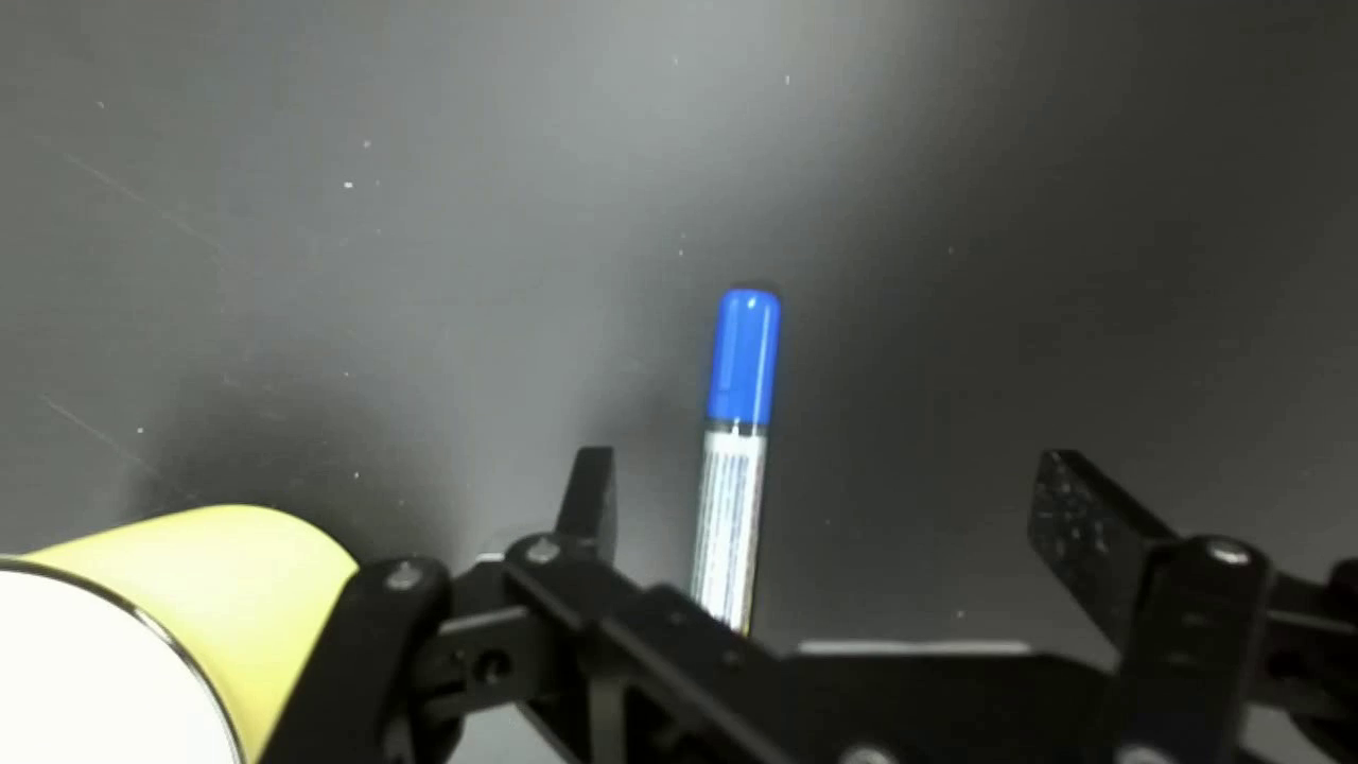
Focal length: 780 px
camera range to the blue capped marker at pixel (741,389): 8.5 inches
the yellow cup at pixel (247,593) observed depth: 6.8 inches
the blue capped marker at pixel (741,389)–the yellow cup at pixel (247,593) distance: 5.1 inches
